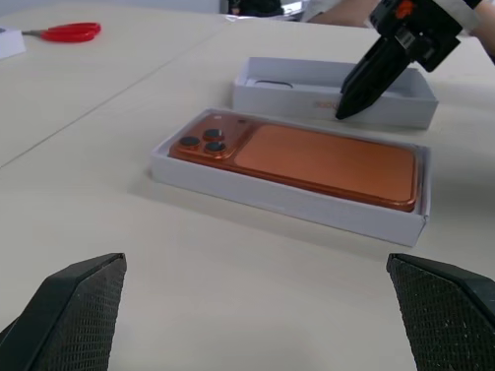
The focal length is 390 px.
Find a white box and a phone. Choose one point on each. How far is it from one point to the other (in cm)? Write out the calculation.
White box: at (402, 227), depth ≈ 21.6 cm
Phone: at (375, 173), depth ≈ 24.1 cm
Offset in the image plane ≈ 3.4 cm
Depth offset = 24.1 - 21.6 = 2.5 cm
Distance = sqrt(offset in the image plane^2 + depth offset^2) = sqrt(3.4^2 + 2.5^2) = 4.2 cm
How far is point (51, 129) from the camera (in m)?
0.329
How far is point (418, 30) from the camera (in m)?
0.283
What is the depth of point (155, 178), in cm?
26.8
